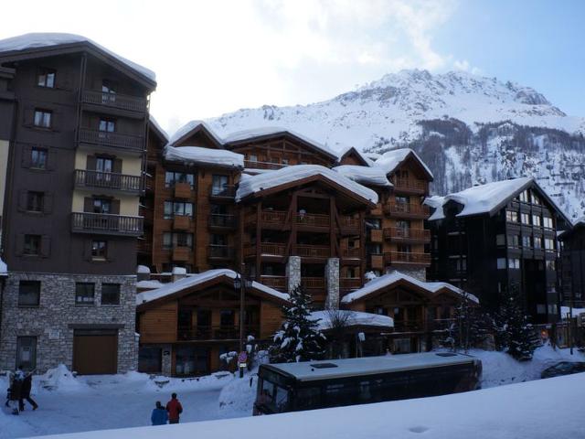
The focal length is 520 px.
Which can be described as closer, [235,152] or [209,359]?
[209,359]

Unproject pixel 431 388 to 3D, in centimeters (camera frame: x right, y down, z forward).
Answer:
(526, 636, 1942)

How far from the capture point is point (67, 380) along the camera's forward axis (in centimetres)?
2716

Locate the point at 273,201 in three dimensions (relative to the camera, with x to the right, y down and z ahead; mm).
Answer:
(-1500, -1426, 41219)

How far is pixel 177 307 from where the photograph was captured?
32656 millimetres

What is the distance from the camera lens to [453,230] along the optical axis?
184ft

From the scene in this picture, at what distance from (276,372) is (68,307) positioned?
17.9 m

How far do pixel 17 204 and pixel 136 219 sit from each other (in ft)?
21.8

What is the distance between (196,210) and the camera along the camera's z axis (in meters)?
41.3

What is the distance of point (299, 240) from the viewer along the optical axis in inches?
1742

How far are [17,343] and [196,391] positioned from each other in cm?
1051

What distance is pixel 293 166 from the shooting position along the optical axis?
39.8 metres

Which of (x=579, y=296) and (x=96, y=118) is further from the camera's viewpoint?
(x=579, y=296)

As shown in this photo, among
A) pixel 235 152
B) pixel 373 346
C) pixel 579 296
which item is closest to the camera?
pixel 373 346

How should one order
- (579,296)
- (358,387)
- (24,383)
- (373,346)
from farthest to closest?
(579,296) > (373,346) > (24,383) > (358,387)

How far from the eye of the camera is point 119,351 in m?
30.6

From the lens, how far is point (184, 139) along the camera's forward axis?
4256 centimetres

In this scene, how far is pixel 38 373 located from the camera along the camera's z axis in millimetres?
28641

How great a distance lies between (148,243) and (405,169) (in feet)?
88.2

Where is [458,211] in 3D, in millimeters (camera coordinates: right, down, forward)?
(17826, -835, 55344)

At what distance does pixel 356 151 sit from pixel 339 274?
1533 cm

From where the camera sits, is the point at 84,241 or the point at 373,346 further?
the point at 373,346

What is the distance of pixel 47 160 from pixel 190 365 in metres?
15.4
